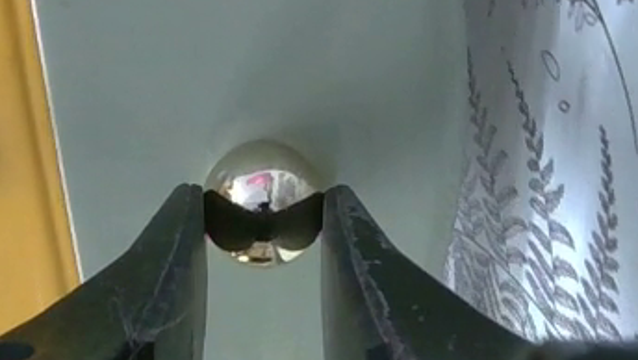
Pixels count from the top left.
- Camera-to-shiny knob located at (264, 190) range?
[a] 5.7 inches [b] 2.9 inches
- a
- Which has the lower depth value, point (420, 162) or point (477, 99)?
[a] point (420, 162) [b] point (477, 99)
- a
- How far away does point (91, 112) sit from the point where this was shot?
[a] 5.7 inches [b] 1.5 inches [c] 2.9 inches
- a
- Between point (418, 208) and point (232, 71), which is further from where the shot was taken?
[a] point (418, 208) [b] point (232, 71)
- a
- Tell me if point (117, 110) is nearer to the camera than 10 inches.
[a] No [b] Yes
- b
